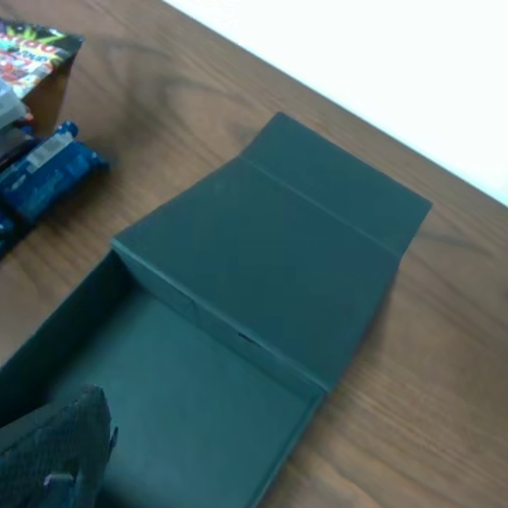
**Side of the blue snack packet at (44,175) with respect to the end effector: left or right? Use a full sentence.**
The side of the gripper that the blue snack packet at (44,175) is on is the left.

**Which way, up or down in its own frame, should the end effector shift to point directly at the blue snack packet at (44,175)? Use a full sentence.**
For pointing at the blue snack packet at (44,175), the required vertical shift in the tool frame is down.

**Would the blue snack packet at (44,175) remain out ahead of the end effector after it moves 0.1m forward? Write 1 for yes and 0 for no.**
1

